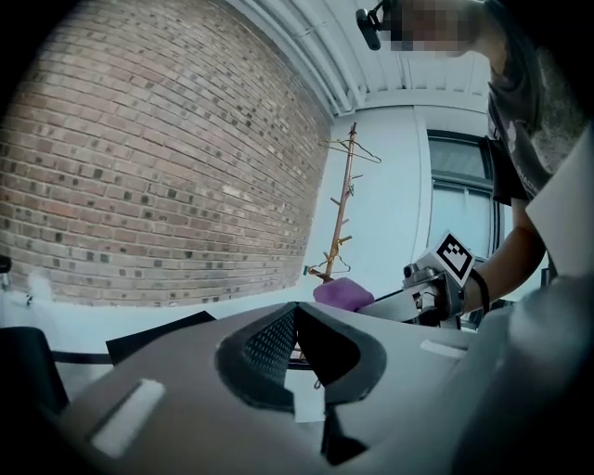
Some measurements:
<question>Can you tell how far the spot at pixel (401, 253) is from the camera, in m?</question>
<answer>About 1.049 m from the camera.</answer>
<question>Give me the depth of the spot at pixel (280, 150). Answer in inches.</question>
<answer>The camera is 40.2 in from the spot at pixel (280, 150).</answer>
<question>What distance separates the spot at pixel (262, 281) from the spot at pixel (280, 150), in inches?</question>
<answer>Best guess: 42.7 in.</answer>
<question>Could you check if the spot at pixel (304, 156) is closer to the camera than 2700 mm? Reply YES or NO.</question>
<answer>YES.</answer>
